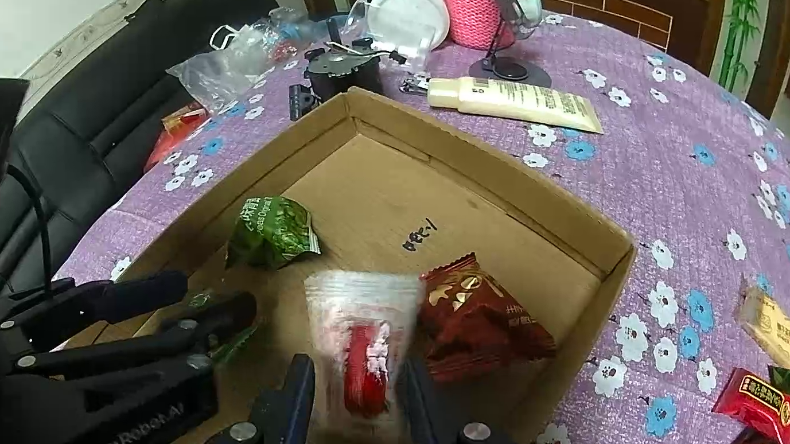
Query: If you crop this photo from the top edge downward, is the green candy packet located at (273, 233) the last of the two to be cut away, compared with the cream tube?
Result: Yes.
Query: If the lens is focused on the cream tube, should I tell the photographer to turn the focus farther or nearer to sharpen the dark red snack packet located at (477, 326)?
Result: Nearer.
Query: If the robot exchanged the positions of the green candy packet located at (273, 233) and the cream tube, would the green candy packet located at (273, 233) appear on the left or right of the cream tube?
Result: Right.
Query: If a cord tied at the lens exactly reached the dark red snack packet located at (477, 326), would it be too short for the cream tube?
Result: Yes.
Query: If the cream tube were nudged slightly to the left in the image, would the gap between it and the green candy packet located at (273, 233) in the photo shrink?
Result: Yes.
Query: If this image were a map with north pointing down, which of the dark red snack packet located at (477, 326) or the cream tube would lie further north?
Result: The dark red snack packet.
